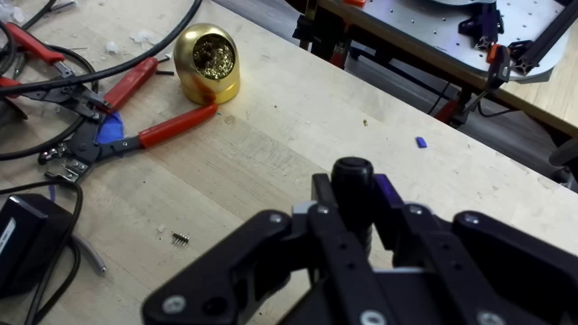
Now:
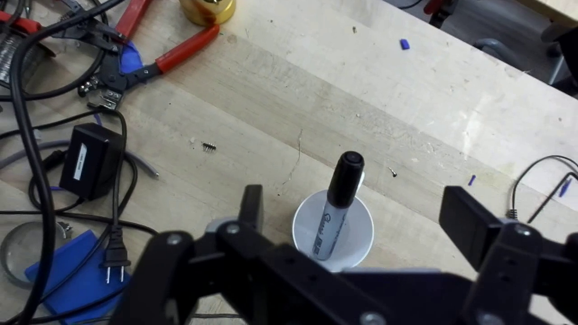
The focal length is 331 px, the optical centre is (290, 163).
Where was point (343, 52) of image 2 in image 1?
[352, 144]
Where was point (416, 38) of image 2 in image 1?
[433, 137]
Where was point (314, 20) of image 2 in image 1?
[321, 110]
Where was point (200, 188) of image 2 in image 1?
hidden
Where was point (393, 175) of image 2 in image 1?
hidden
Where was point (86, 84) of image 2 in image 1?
[51, 150]
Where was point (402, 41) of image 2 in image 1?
[418, 139]
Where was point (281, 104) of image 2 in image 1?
[276, 195]
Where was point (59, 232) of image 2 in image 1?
out of view
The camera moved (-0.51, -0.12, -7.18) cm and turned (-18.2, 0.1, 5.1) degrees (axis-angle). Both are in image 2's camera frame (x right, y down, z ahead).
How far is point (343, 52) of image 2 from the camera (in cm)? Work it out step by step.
Match in image 1: (352, 144)
Lens distortion: small
Corrected for the turn = (352, 144) rotated by (18.2, -0.1, -5.1) degrees = (349, 27)
Parallax in y = 27 − 52 = -25 px
Pixels from centre = 27 − 163 = -136 px
Depth = (focal length × move down − pixels from centre × move ahead) / parallax = (331 × (-0.12) − (-136) × (-7.18)) / (-25) = (-39.72 − 976.48) / (-25) = -1016.2 / (-25) = 40.6 cm
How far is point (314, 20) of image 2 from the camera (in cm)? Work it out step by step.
Match in image 1: (321, 110)
Lens distortion: small
Corrected for the turn = (321, 110) rotated by (18.2, -0.1, -5.1) degrees = (313, -11)
Parallax in y = -11 − 20 = -31 px
Pixels from centre = -11 − 163 = -174 px
Depth = (focal length × move down − pixels from centre × move ahead) / parallax = (331 × (-0.12) − (-174) × (-7.18)) / (-31) = (-39.72 − 1249.32) / (-31) = -1289.04 / (-31) = 41.6 cm
